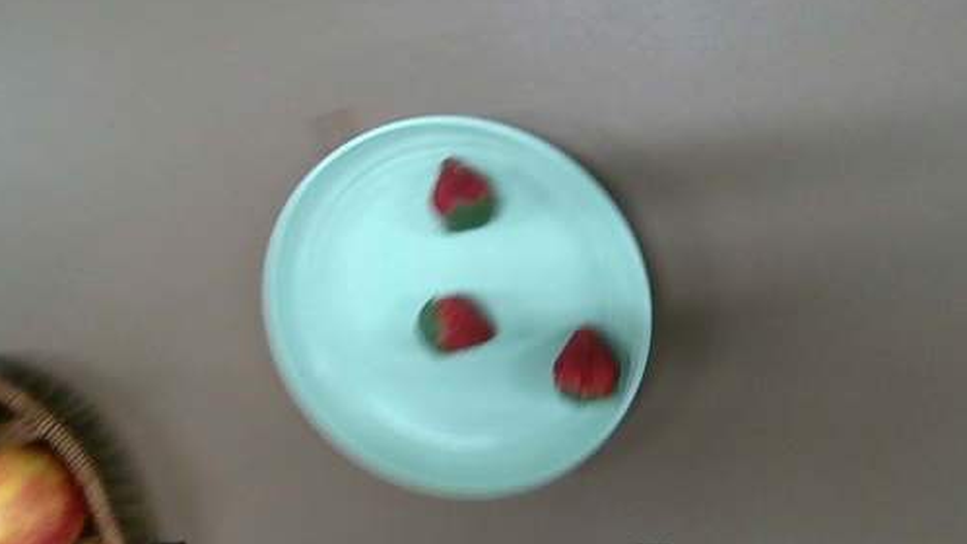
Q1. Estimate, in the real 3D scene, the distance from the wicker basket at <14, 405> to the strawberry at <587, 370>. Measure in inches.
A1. 13.3 in

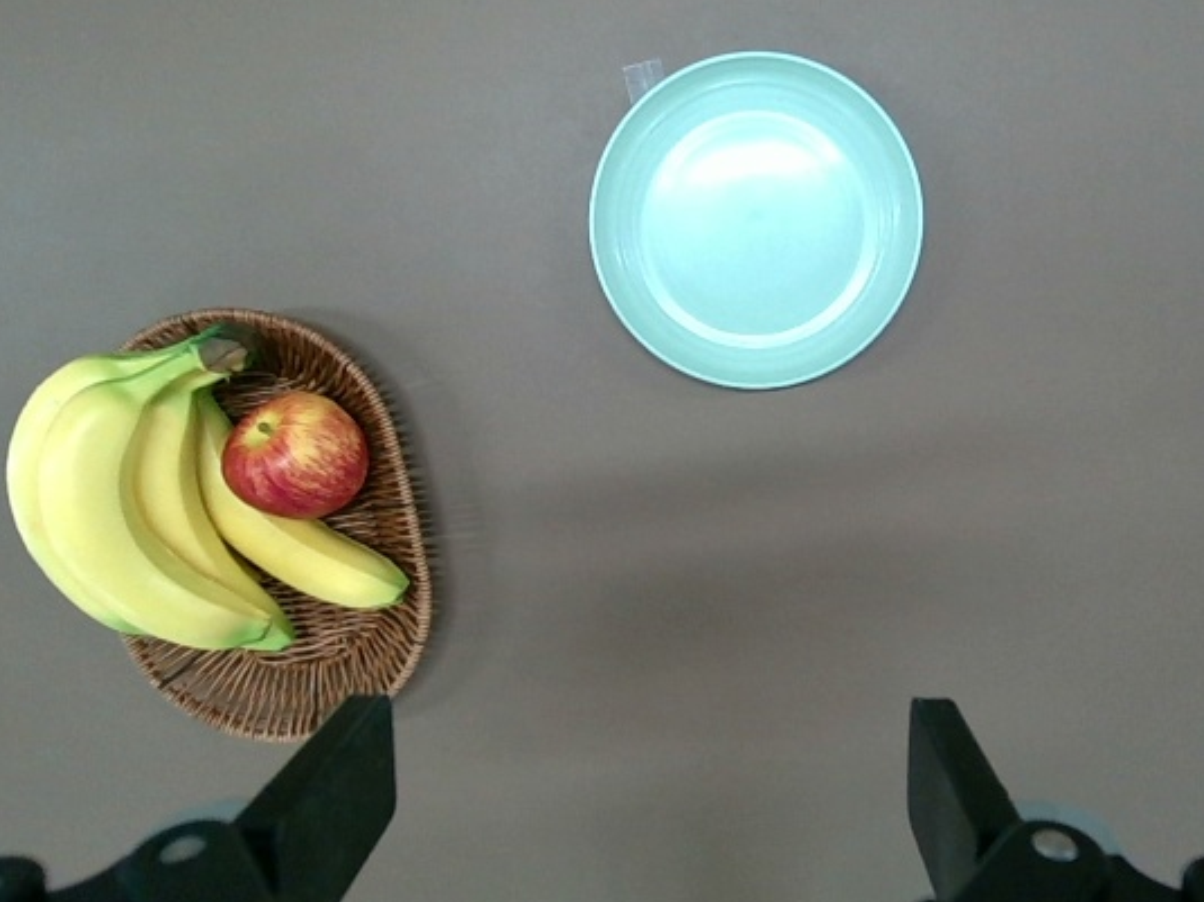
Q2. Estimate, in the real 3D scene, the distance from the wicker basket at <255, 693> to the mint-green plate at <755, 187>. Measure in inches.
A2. 17.9 in

